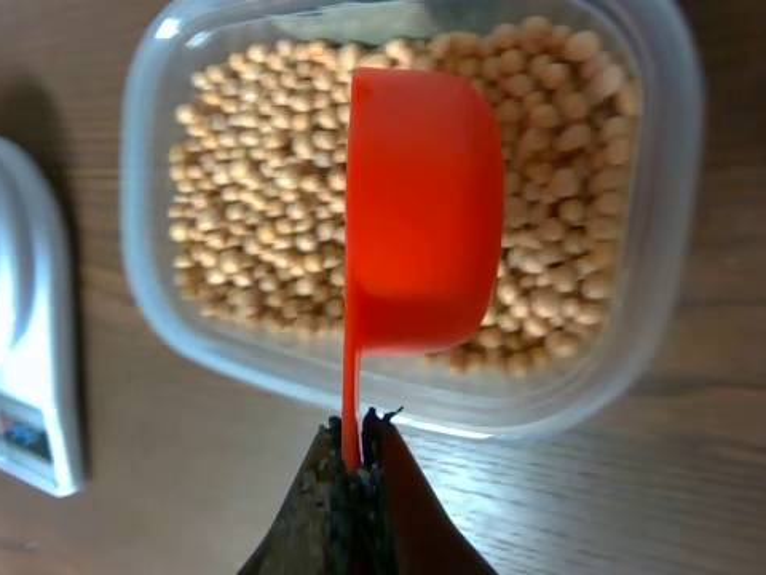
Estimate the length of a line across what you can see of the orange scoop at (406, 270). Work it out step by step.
Actual size ≈ 2.9 cm
Edges: (346, 269), (495, 272)
Size in pixels = √((495 - 346)² + (272 - 269)²) = 149 px
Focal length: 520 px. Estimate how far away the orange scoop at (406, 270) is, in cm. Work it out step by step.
Distance = focal length × actual size / size in pixels = 520 × 2.9 / 149 = 10.1 cm
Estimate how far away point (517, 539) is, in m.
0.198
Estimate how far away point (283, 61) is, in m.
0.164
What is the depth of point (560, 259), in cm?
13.4
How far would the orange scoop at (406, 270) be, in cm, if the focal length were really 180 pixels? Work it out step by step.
Distance = focal length × actual size / size in pixels = 180 × 2.9 / 149 = 3.5 cm
